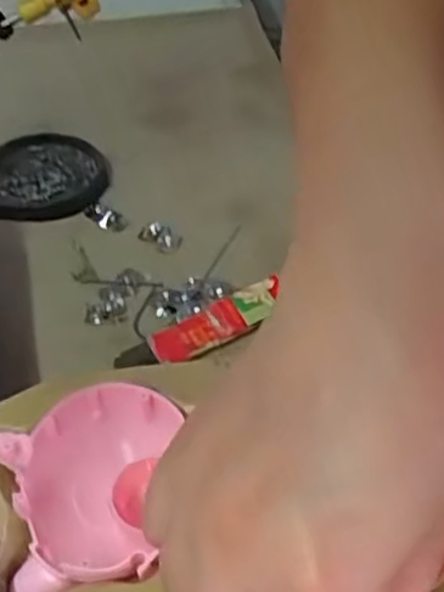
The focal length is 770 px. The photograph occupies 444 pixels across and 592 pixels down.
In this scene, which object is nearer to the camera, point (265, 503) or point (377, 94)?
point (265, 503)

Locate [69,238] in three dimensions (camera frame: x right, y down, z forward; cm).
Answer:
(-7.9, -2.9, 41.6)

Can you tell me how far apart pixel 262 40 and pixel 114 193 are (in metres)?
0.17

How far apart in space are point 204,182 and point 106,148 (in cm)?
6.8

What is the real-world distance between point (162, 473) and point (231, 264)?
0.21 m

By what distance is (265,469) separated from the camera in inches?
6.94

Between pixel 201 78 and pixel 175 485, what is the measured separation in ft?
1.20

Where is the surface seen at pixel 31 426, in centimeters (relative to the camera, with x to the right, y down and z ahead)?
(-6.9, 4.8, 28.2)

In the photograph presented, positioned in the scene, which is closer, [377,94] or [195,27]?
[377,94]

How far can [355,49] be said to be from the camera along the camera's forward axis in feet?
0.83

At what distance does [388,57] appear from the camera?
0.813 ft

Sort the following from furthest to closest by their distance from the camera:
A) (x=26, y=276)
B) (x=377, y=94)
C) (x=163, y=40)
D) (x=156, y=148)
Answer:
(x=163, y=40) → (x=156, y=148) → (x=26, y=276) → (x=377, y=94)

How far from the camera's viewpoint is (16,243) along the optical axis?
1.359ft

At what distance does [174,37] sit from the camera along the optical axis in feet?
1.79

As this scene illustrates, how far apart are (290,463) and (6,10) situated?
0.964ft

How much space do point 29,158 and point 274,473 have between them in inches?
12.94

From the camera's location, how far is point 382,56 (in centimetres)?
24.9

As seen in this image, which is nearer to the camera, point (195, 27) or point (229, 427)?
point (229, 427)

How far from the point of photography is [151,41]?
0.53m

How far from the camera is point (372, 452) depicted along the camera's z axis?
0.17 meters

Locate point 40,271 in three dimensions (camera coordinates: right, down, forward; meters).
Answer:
(-0.090, -0.011, 0.400)

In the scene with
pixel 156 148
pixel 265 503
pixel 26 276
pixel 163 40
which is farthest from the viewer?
pixel 163 40

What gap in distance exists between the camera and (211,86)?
0.51 m
